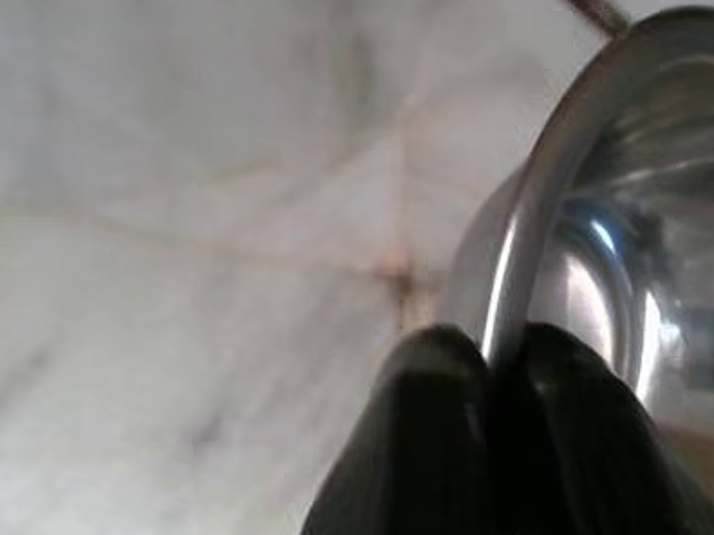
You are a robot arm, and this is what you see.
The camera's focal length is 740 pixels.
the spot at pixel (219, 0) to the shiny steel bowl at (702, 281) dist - 68 cm
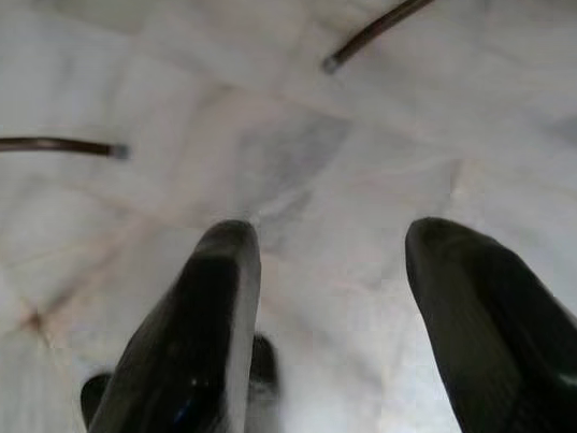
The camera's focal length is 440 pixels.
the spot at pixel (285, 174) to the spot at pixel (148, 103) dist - 30 cm
